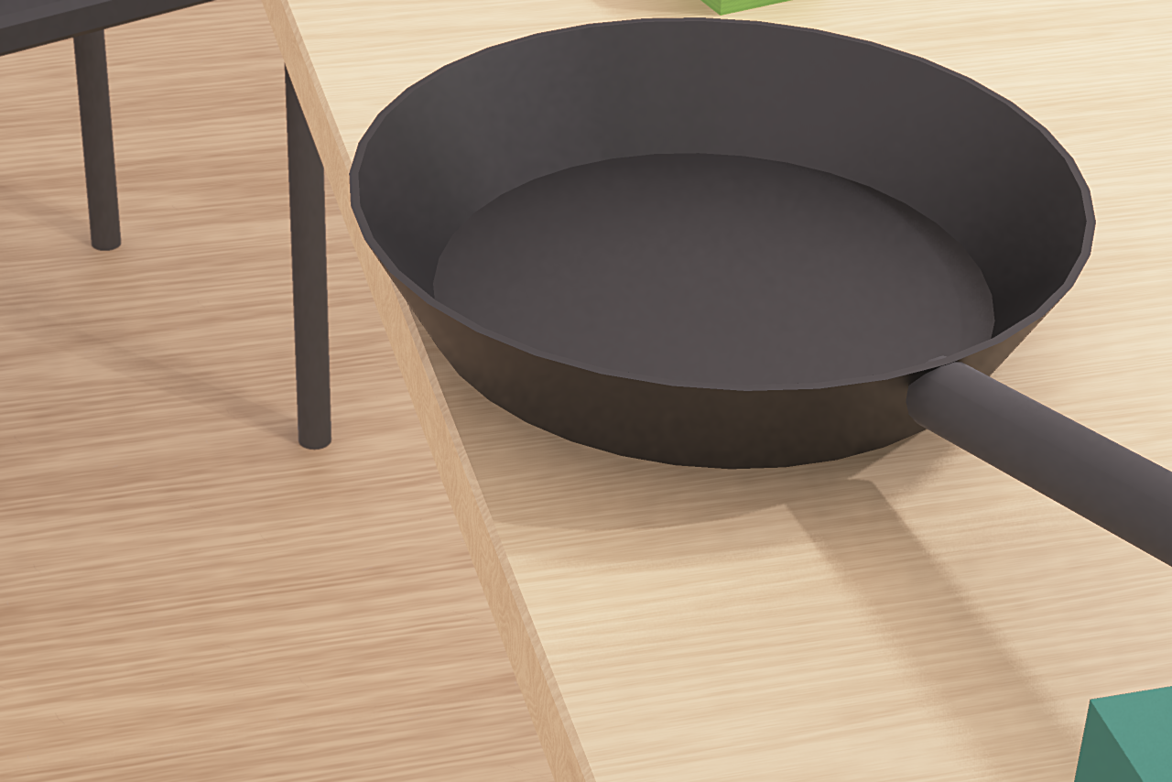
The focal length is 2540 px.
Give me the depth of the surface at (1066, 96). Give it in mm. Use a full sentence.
Along the camera's viewing axis, the surface at (1066, 96) is 975 mm out.
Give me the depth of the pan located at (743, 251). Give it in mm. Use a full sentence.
Along the camera's viewing axis, the pan located at (743, 251) is 863 mm out.
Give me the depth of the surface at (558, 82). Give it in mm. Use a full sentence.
Along the camera's viewing axis, the surface at (558, 82) is 905 mm out.
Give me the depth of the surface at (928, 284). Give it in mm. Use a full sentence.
Along the camera's viewing axis, the surface at (928, 284) is 850 mm out.
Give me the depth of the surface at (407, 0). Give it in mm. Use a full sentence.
Along the camera's viewing axis, the surface at (407, 0) is 1025 mm out.
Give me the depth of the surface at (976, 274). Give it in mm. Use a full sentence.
Along the camera's viewing axis, the surface at (976, 274) is 856 mm out.
